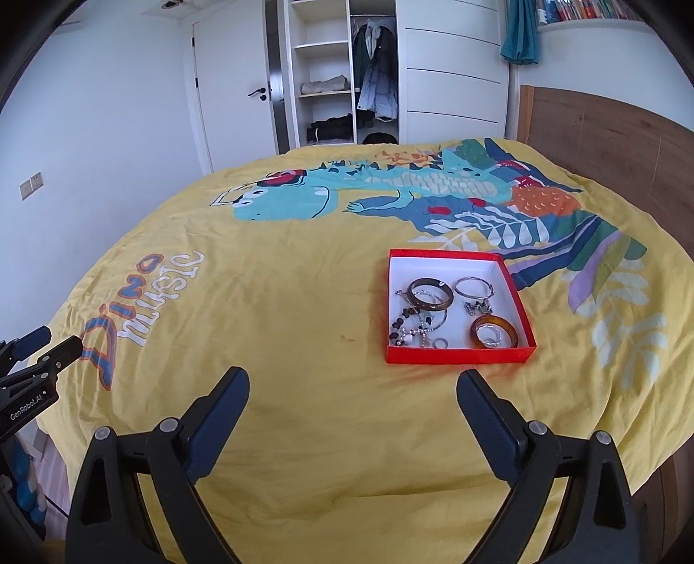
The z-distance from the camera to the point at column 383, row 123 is 1725 mm.
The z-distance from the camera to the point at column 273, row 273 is 485 mm.
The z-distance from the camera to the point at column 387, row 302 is 411 mm.
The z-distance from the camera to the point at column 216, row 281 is 477 mm.
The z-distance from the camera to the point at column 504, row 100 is 1197 mm.
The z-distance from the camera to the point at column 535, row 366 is 299 mm.
